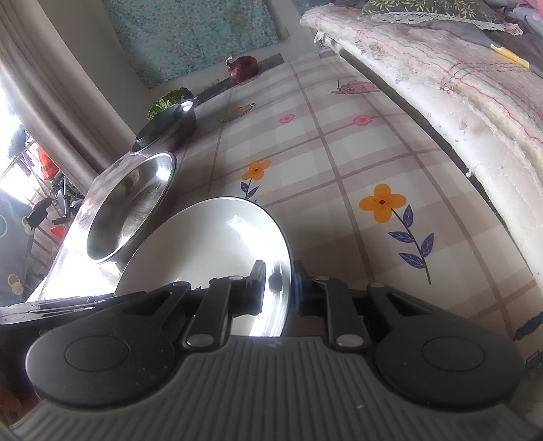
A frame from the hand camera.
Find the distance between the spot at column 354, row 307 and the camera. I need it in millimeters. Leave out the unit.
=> 71
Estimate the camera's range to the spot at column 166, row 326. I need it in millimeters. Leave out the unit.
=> 61
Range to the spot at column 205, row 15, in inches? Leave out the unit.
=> 60.9
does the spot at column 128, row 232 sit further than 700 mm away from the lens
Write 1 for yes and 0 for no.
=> 0
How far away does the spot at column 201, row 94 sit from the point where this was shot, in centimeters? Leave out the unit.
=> 86.2
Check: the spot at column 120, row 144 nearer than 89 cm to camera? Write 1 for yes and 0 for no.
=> 0
